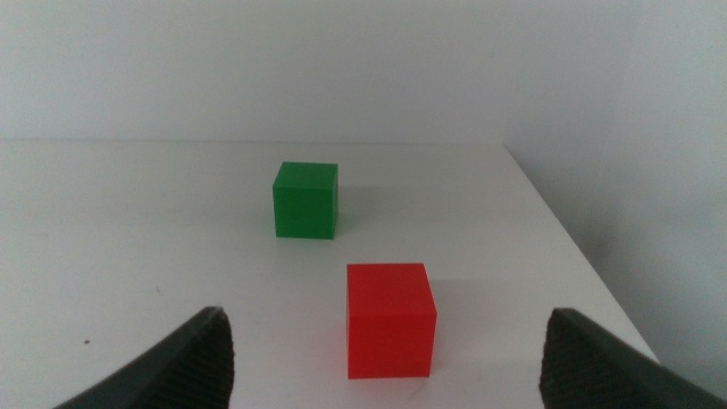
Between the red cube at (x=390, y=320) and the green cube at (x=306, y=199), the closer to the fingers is the red cube.
